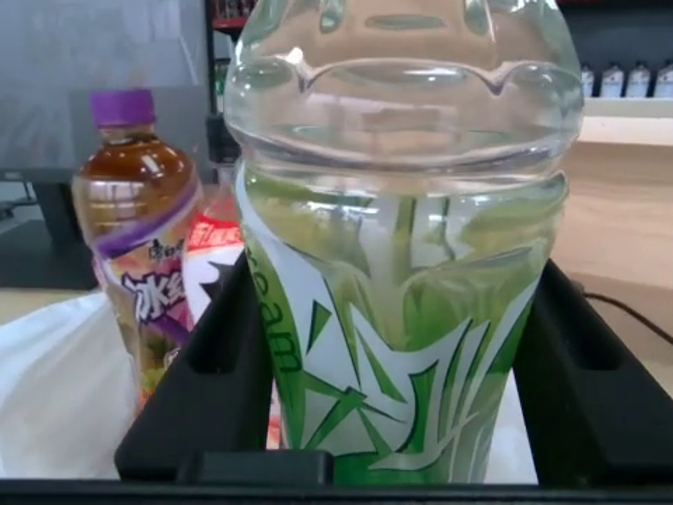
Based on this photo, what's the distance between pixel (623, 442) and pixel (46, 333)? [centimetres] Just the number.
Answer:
29.7
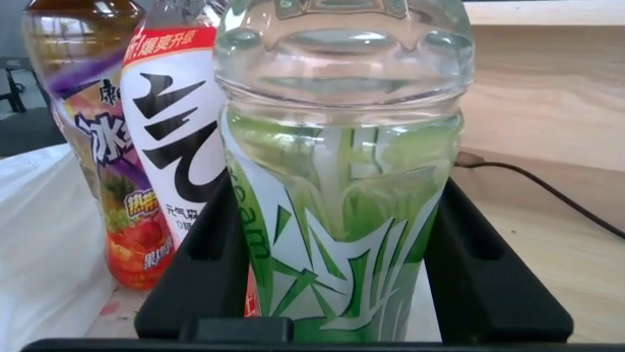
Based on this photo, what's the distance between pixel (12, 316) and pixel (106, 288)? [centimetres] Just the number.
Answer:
5.2
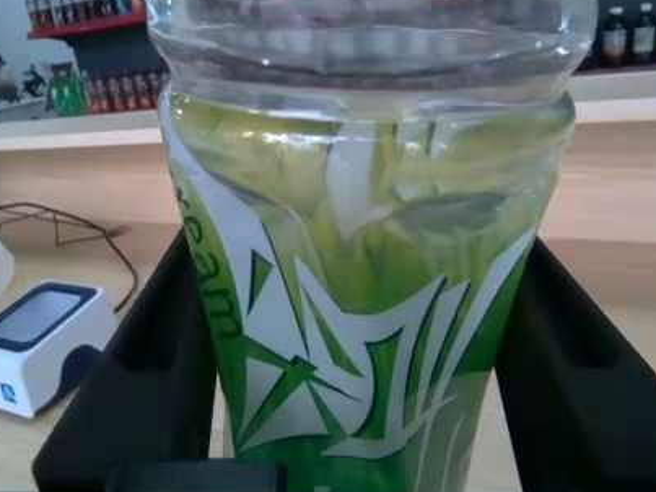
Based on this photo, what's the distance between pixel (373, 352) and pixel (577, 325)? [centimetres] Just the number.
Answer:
3.5
